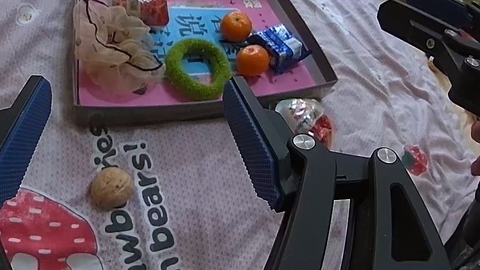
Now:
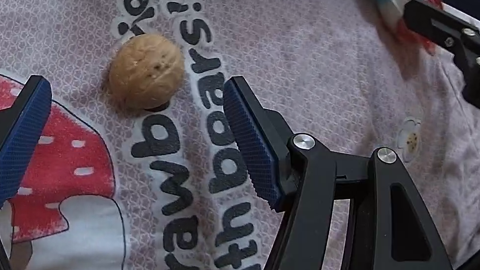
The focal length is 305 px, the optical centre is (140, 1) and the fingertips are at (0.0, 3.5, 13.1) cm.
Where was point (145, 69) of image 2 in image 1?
[110, 187]
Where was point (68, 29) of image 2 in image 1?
[63, 161]
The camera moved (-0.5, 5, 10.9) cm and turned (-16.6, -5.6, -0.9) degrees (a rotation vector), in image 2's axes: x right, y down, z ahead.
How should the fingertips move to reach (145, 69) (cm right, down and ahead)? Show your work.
In image 1: (110, 187)
Lens distortion: too large to triangulate
Estimated depth ~ 12.3 cm
Right of the camera = (x - centre x) * depth / focal length = (145 - 140) * 12.3 / 305 = 0.2 cm
Down from the camera = (y - centre y) * depth / focal length = (69 - 1) * 12.3 / 305 = 2.7 cm
Offset = (right, down, depth) - fingertips = (0.2, 2.7, 12.3) - (0.0, 3.5, 13.1) = (0.2, -0.8, -0.8) cm
Between the fingers? yes
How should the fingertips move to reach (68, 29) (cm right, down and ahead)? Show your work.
In image 1: (63, 161)
Lens distortion: too large to triangulate
Estimated depth ~ 15.6 cm
Right of the camera = (x - centre x) * depth / focal length = (68 - 140) * 15.6 / 305 = -3.7 cm
Down from the camera = (y - centre y) * depth / focal length = (29 - 1) * 15.6 / 305 = 1.4 cm
Offset = (right, down, depth) - fingertips = (-3.7, 1.4, 15.6) - (0.0, 3.5, 13.1) = (-3.7, -2.1, 2.5) cm
Between the fingers? no
